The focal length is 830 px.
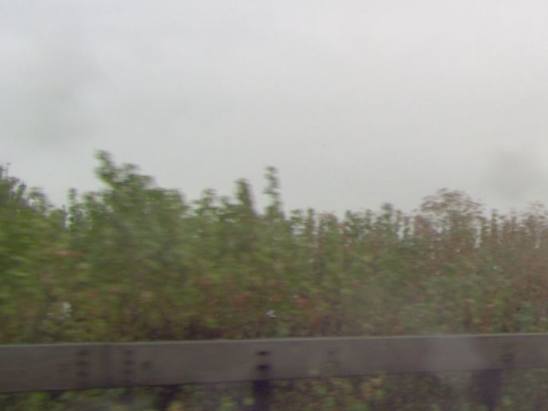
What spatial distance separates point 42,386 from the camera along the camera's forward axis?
3592mm

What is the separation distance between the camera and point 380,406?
393cm

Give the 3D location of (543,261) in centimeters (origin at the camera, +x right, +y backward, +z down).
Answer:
(180, -538, 36)

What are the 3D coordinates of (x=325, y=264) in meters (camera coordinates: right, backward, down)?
(0.27, -4.35, 0.29)

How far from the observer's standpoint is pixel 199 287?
12.9 feet

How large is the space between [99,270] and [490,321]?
2.09 metres

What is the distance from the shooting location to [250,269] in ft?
12.9

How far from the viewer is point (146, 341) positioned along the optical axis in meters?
3.90

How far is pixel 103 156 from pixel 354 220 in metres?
1.26

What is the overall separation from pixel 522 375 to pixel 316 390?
1316mm

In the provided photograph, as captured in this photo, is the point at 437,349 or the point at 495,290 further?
the point at 495,290

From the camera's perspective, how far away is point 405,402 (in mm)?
4272

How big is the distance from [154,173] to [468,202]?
268cm

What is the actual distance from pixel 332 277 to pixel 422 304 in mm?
543

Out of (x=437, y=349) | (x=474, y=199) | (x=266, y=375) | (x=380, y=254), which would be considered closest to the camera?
(x=266, y=375)

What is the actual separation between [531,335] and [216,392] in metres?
1.70

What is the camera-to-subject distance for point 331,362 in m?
4.06

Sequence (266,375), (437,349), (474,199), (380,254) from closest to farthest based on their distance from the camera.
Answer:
(266,375) < (437,349) < (380,254) < (474,199)

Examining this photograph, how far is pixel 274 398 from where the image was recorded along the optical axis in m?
4.08

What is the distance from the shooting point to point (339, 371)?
384cm

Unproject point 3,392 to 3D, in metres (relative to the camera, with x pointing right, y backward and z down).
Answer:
(-1.07, -3.61, 0.74)

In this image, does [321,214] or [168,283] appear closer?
[168,283]

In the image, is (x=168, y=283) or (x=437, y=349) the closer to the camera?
(x=168, y=283)
